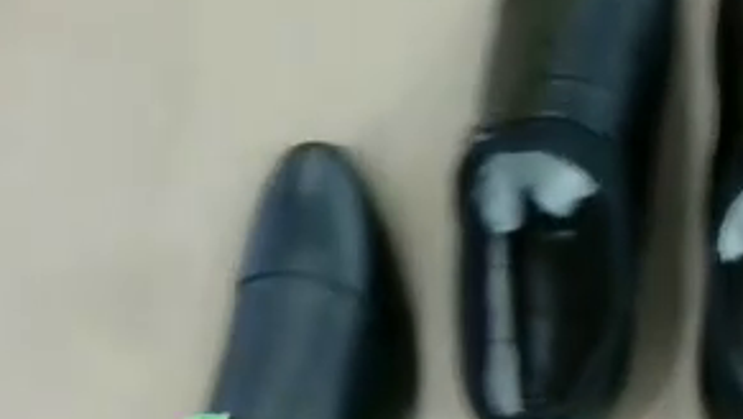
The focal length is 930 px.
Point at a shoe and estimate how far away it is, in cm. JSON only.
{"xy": [562, 146], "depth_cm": 33.4}
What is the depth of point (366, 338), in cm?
40.0
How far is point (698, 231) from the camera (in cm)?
41.2
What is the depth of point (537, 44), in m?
0.378
